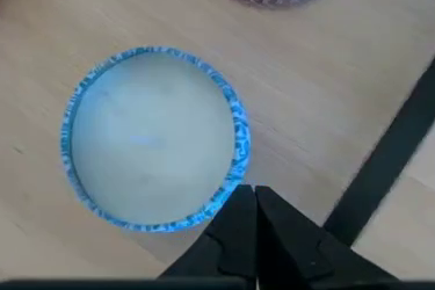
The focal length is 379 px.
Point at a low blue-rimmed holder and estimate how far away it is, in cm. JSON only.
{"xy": [156, 140], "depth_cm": 12.8}
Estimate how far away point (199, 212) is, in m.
0.12
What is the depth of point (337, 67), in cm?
15.1
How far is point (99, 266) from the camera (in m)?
0.30
